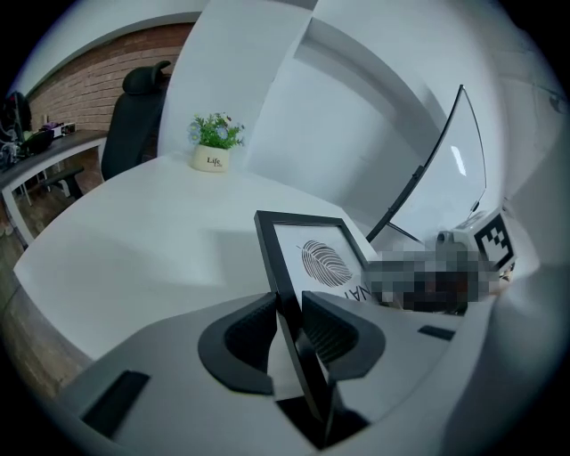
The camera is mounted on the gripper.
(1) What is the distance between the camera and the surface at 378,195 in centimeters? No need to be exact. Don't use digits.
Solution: Eighty-three centimetres.
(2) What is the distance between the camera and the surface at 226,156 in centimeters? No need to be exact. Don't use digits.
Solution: Thirty-nine centimetres.
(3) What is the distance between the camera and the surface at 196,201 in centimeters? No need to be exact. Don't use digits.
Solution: Twenty-five centimetres.
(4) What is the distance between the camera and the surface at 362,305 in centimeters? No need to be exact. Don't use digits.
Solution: Seven centimetres.
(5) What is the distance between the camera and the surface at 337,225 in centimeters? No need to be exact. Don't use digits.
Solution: Twenty centimetres.
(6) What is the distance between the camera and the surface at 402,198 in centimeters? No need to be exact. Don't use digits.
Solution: Fifty-two centimetres.
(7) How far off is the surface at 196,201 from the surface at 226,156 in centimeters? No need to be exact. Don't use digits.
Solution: Twenty-three centimetres.
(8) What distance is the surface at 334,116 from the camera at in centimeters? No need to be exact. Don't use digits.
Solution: Fifty-four centimetres.
